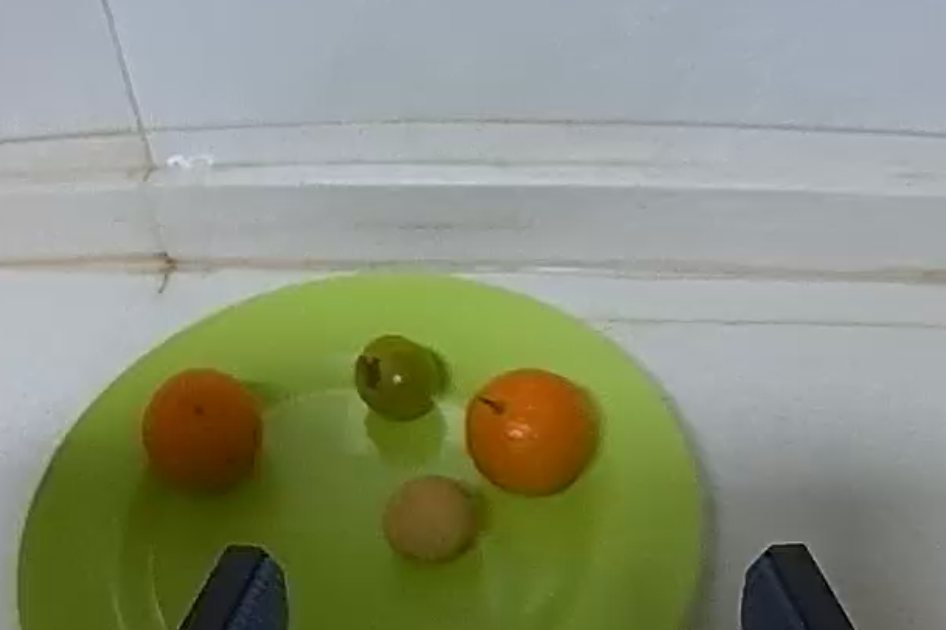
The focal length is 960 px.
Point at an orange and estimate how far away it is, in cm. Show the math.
Location: (530, 425)
Endpoints: (466, 432), (595, 432)
Size in the image = 595 − 466 = 129 px
Actual size ≈ 4.0 cm
Depth = focal length × actual size / size in the image = 960 × 4.0 / 129 = 29.8 cm
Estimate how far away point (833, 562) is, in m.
0.285
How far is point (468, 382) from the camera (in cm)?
33.8
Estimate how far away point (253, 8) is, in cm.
34.4
